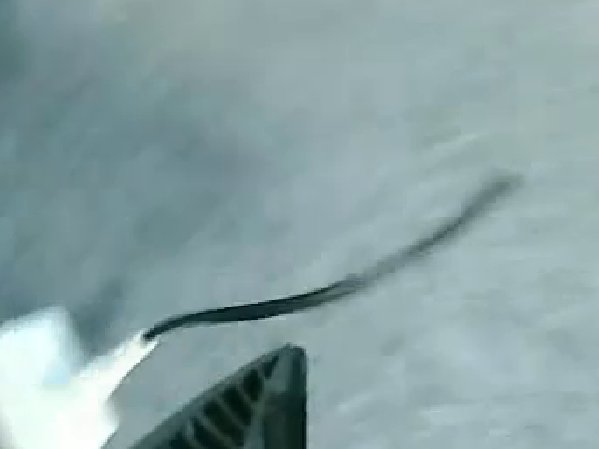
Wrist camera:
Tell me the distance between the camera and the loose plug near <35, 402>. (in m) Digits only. 0.287
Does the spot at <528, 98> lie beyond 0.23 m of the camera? Yes.
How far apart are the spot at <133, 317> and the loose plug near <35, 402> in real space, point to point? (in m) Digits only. 0.043
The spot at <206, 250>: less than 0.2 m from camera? No.
